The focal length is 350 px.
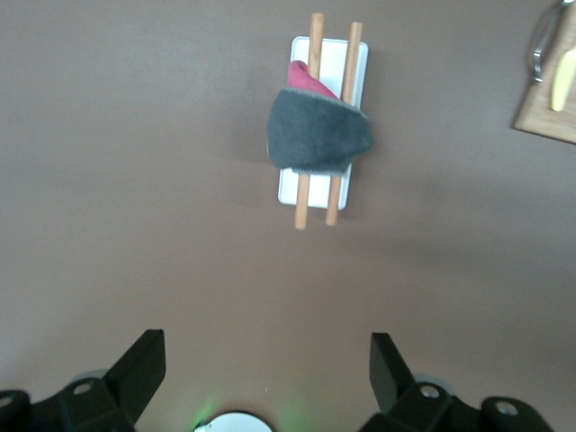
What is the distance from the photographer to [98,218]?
1.923 feet

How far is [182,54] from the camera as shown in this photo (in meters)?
0.51

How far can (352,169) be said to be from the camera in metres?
0.54

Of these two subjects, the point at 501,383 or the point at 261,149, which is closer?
the point at 261,149

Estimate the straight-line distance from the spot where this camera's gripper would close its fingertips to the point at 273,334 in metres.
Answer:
0.49

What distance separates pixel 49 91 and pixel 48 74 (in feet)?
0.08

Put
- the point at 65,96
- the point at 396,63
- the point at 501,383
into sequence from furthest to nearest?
1. the point at 501,383
2. the point at 65,96
3. the point at 396,63

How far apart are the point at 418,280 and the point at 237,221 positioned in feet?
1.04

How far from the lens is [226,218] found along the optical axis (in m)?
0.57

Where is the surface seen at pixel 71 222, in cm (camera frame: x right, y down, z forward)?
(-37.5, 0.5, 59.1)

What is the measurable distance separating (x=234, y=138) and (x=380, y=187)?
239 mm

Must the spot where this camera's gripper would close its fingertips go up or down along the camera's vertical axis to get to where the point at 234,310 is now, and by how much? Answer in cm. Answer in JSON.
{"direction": "down", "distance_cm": 9.8}

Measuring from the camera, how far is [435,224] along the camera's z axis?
0.56m

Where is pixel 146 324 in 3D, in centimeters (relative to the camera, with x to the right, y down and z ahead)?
(-26.6, 19.3, 63.9)

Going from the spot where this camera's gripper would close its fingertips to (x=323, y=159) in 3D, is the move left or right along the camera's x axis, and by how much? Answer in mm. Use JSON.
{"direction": "right", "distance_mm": 48}

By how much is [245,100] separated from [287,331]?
0.40 meters

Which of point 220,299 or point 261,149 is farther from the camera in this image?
point 220,299

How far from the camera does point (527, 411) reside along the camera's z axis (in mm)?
94

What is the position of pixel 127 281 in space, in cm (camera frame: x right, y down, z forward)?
(-29.0, 10.9, 61.7)

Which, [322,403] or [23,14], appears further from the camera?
[322,403]

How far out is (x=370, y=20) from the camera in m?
0.48

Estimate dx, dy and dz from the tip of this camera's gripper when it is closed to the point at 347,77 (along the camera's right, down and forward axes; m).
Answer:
(0.078, -0.230, 0.246)

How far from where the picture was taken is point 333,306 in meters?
0.61

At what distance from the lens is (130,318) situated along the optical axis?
637mm

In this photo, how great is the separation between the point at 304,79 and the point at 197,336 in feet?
1.59

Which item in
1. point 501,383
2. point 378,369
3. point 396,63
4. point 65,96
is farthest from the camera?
point 501,383

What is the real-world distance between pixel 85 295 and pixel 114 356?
0.440 ft
